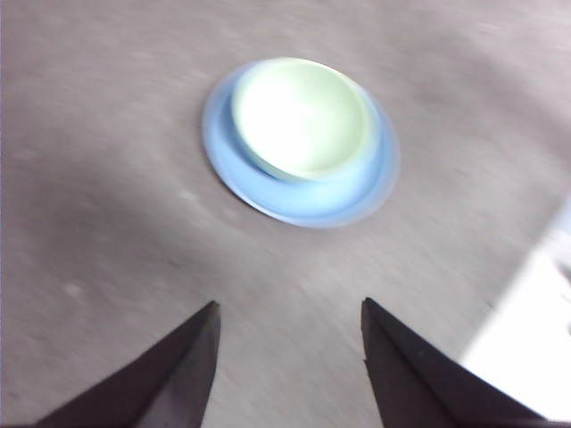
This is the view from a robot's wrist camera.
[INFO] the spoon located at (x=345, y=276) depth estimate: not in the image
